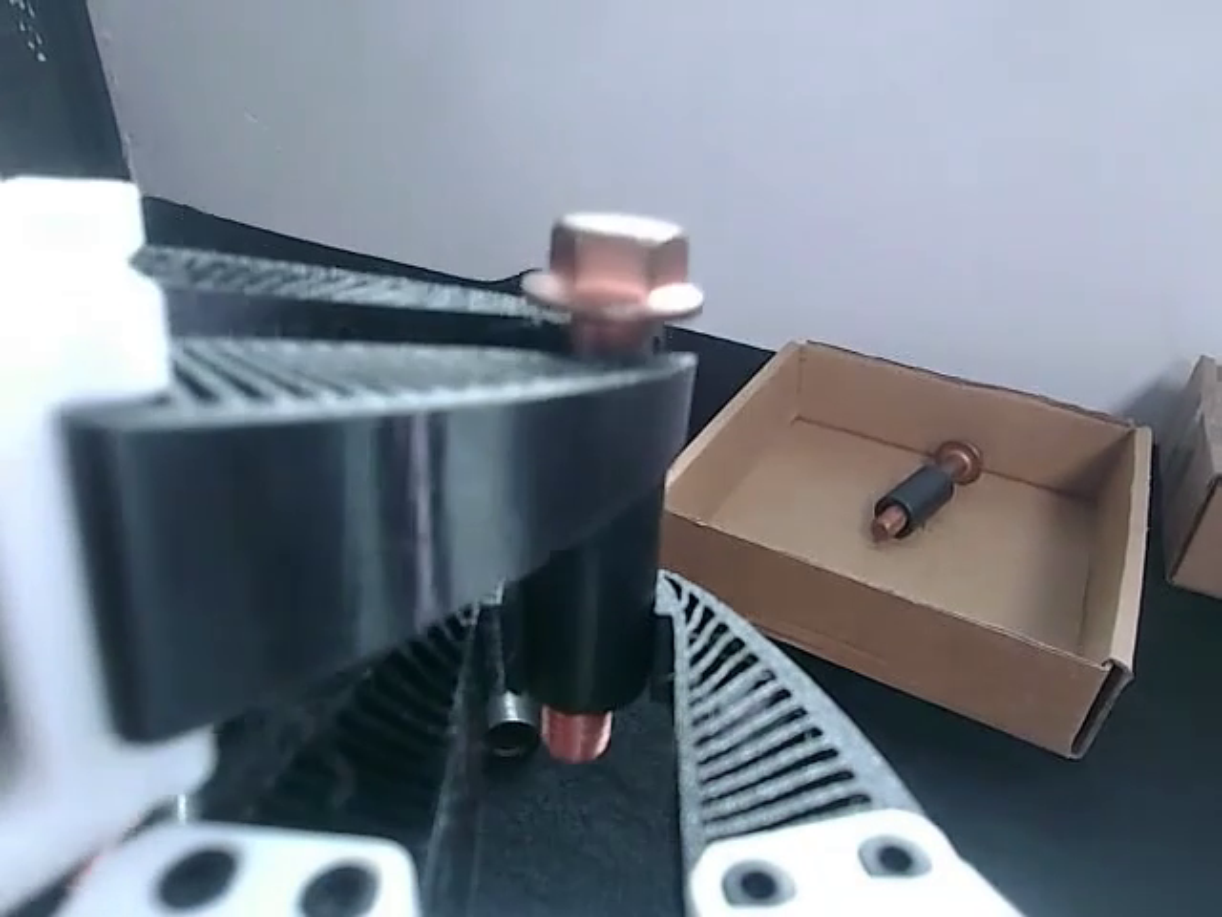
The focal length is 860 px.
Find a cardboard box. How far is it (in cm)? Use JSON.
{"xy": [1066, 472], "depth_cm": 36.9}
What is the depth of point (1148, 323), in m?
0.40
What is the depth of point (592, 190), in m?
0.50
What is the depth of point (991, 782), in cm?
25.6
